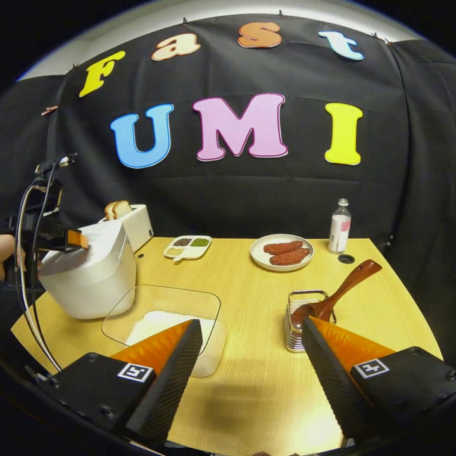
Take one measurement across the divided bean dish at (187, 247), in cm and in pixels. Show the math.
Real size ≈ 16.9 cm
Edges: (163, 251), (210, 244)
Size in pixels = √((210 - 163)² + (251 - 244)²) = 48 px
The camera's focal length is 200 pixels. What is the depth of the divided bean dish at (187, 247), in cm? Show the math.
Depth = focal length × real size / size in pixels = 200 × 16.9 / 48 = 70.4 cm
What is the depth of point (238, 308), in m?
0.422
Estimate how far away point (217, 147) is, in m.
0.708
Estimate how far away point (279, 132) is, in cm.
67.7
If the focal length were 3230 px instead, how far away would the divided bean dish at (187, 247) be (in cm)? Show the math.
Depth = focal length × real size / size in pixels = 3230 × 16.9 / 48 = 1137.2 cm
